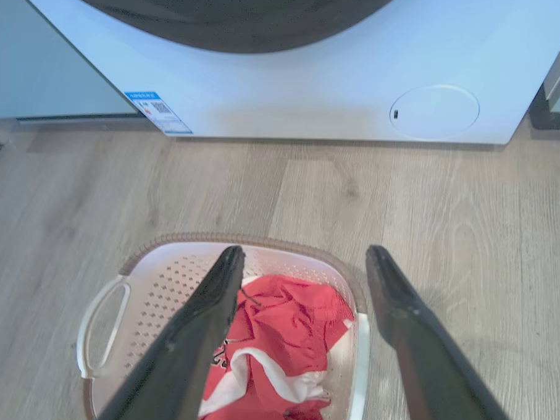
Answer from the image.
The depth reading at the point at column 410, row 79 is 13.0in.
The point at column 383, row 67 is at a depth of 12.7in.
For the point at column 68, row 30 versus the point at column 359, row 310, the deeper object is the point at column 68, row 30.
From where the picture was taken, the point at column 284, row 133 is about 19.3in away.
